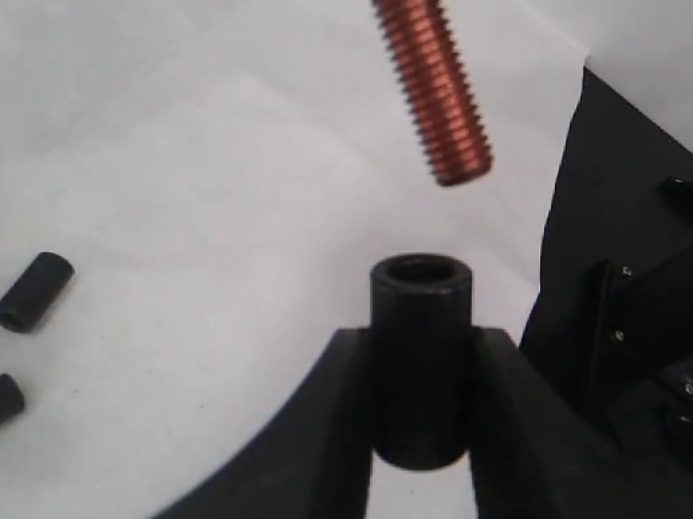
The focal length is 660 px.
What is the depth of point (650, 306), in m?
0.456
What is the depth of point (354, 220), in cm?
42.9
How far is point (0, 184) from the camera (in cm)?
32.3
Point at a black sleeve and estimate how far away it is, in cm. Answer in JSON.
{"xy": [417, 311], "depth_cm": 10.5}
